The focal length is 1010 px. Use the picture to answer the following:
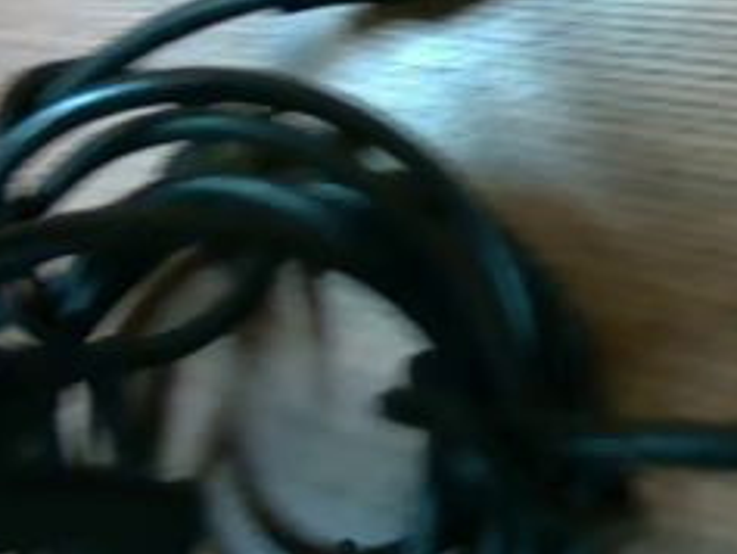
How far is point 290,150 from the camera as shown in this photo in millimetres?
170

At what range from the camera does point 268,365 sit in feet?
0.685

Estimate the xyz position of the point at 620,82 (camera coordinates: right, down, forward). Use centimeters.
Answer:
(4.2, -3.3, 16.5)

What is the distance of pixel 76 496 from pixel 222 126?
0.063 meters

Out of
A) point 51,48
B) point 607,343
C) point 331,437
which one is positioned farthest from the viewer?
point 51,48

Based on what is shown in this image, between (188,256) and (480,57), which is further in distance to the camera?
(188,256)

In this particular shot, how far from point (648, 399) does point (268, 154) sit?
0.247 ft

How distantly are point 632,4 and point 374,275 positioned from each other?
0.062m

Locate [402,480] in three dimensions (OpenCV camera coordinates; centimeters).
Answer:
(0.7, 3.7, 18.9)

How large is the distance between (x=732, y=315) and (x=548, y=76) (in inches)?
2.09

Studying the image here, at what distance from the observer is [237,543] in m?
0.212

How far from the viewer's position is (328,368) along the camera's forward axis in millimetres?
200

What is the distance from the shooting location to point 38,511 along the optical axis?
143 mm

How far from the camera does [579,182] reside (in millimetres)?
169

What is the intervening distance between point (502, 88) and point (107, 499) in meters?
0.091

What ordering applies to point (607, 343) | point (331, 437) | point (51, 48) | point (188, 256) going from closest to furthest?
point (607, 343)
point (331, 437)
point (188, 256)
point (51, 48)

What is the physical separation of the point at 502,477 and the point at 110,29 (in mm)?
146

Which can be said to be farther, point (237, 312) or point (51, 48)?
point (51, 48)

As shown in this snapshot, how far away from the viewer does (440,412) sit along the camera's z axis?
0.488 feet

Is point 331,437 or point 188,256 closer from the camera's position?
point 331,437

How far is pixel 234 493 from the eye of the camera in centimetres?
21.3

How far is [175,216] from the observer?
18.0 cm

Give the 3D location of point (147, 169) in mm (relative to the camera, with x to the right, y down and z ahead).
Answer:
(-44, -23, 227)
